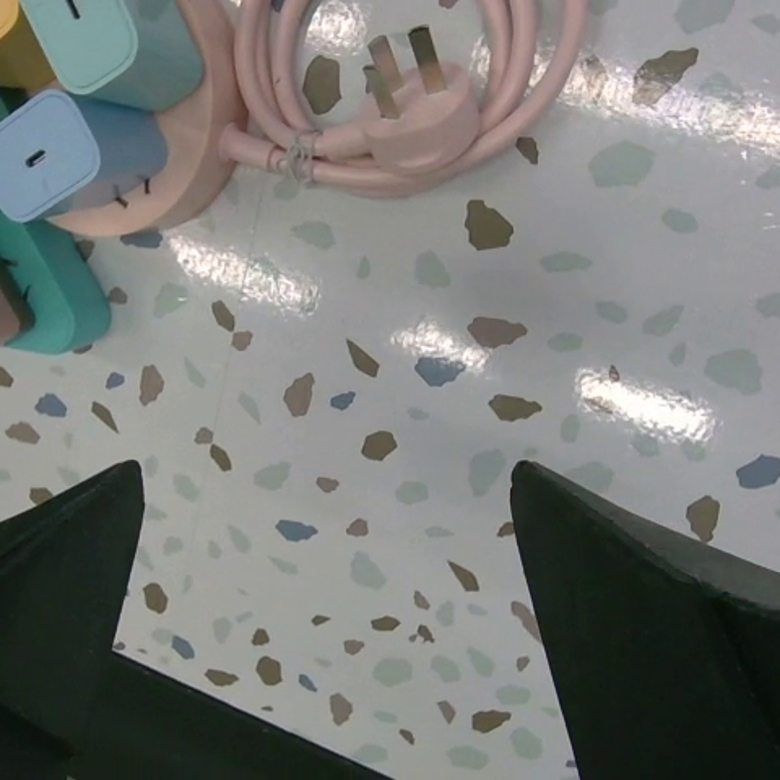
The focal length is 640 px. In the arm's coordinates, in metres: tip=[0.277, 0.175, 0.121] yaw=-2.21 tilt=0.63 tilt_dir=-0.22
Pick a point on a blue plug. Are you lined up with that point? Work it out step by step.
Blue plug: pixel (67, 153)
Where the gripper would land, going straight down: (410, 362)
Gap right in the picture ≈ -0.090 m
Gap up in the picture ≈ 0.075 m
Picture right, in the arm's axes = (cos(yaw), sin(yaw)) = (cos(-2.21), sin(-2.21)) = (-0.597, -0.803)
Picture up, in the arm's axes = (-sin(yaw), cos(yaw)) = (0.803, -0.597)
Move = gap right · picture right + gap up · picture up = -0.090 · (-0.597, -0.803) + 0.075 · (0.803, -0.597) = (0.114, 0.027) m
New position = tip + move = (0.277, 0.175) + (0.114, 0.027) = (0.391, 0.202) m
Length of the move = √(0.114² + 0.027²) = 0.117 m
Lined up (within 0.02 m)? 0.117 ≥ 0.02, so no
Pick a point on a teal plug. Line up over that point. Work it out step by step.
Teal plug: pixel (64, 296)
Where the gripper would land, going straight down: (410, 362)
Gap right in the picture ≈ -0.134 m
Gap up in the picture ≈ 0.025 m
Picture right, in the arm's axes = (cos(yaw), sin(yaw)) = (cos(-2.21), sin(-2.21)) = (-0.597, -0.803)
Picture up, in the arm's axes = (-sin(yaw), cos(yaw)) = (0.803, -0.597)
Move = gap right · picture right + gap up · picture up = -0.134 · (-0.597, -0.803) + 0.025 · (0.803, -0.597) = (0.100, 0.093) m
New position = tip + move = (0.277, 0.175) + (0.100, 0.093) = (0.377, 0.268) m
Length of the move = √(0.100² + 0.093²) = 0.137 m
Lined up before the move (within 0.02 m)? 0.137 ≥ 0.02, so no
